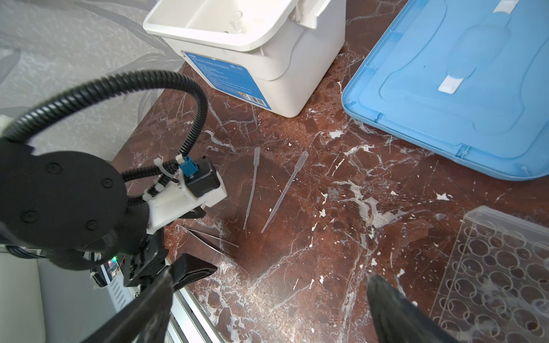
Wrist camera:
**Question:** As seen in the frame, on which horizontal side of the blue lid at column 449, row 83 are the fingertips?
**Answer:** Left

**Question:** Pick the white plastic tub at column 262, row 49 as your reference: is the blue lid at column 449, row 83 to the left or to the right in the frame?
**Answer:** Right

